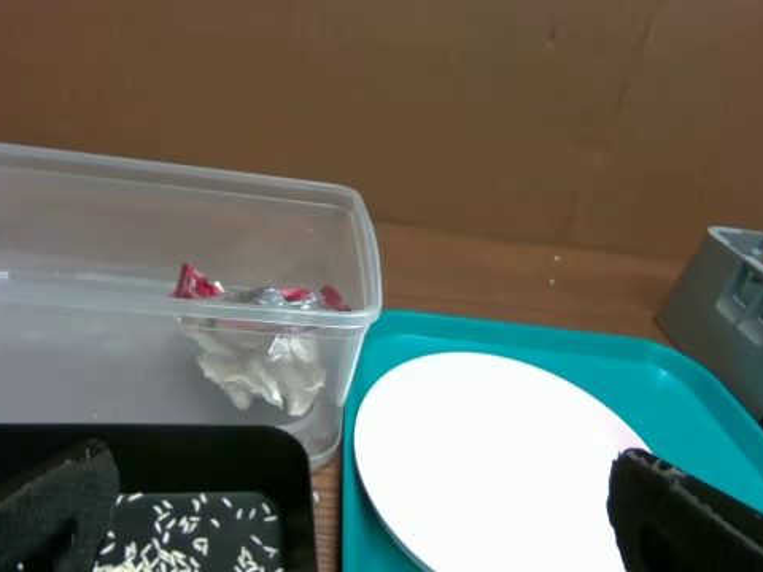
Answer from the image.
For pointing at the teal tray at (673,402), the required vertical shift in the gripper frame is down.
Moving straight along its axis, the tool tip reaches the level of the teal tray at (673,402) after 10.0 inches.
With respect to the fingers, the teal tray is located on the right.
